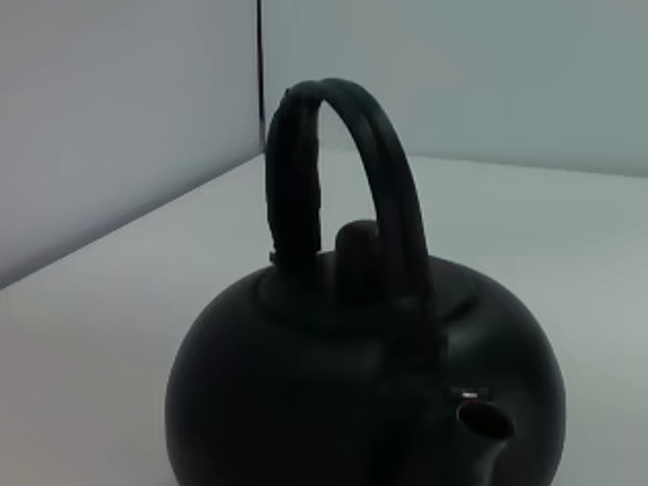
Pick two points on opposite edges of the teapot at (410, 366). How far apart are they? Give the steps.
Physical size ≈ 11.8 cm
Opposite edges: (225, 292), (563, 428)
Apparent size = √((563 - 225)² + (428 - 292)²) = 364 px
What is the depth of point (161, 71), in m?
0.817
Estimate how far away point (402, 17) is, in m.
0.911
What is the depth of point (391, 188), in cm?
37.4
